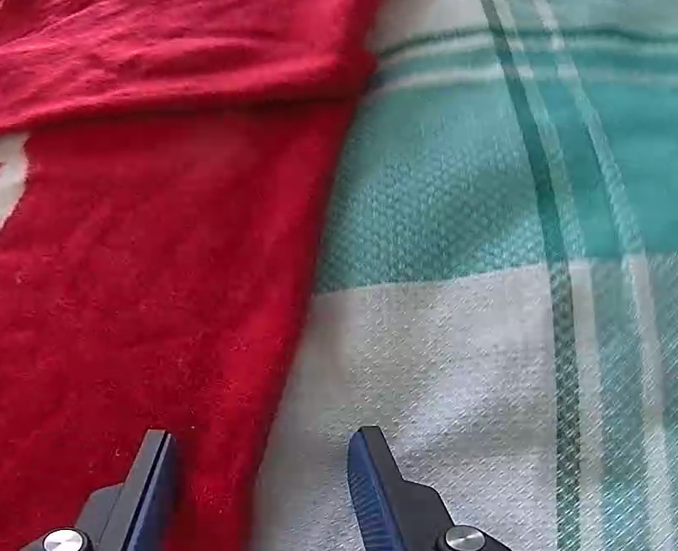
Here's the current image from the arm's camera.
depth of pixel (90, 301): 5.5 inches
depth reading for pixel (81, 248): 6.0 inches
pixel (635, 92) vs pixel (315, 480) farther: pixel (635, 92)
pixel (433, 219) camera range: 5.4 inches
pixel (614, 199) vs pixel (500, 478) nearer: pixel (500, 478)
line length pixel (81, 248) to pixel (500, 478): 5.5 inches
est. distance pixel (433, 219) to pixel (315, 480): 2.9 inches
